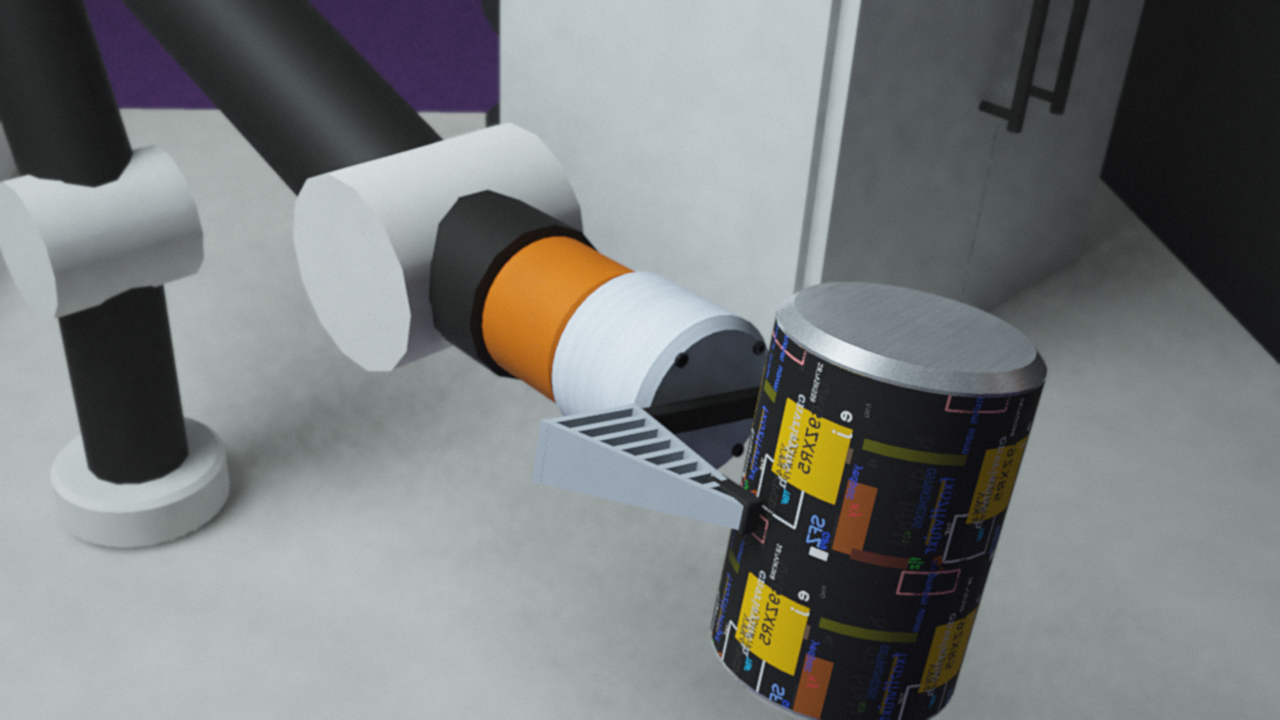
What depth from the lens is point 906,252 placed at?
99.9 centimetres

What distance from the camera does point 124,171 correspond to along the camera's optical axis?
0.75 m

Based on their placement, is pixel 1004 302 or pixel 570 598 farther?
pixel 1004 302

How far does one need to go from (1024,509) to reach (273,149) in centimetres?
58.0

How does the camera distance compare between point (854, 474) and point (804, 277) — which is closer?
point (854, 474)

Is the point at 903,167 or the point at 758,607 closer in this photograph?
the point at 758,607

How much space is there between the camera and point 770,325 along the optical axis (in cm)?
96.4

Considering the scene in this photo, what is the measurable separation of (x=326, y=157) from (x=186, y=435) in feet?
1.27

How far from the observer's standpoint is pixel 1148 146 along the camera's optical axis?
55.42 inches

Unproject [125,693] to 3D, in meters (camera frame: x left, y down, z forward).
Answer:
(0.279, 0.181, 0.725)

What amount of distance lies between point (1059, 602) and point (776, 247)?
30.1 cm

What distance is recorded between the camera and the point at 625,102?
99.3 cm

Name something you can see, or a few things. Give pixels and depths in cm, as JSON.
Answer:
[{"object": "can", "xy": [873, 500], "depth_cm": 34.2}]

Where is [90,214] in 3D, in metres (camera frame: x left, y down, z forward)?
(0.298, -0.079, 0.725)

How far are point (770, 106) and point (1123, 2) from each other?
14.98 inches

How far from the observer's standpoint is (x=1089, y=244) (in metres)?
1.27

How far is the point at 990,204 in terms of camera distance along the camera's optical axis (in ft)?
3.49

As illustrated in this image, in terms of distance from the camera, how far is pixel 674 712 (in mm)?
735
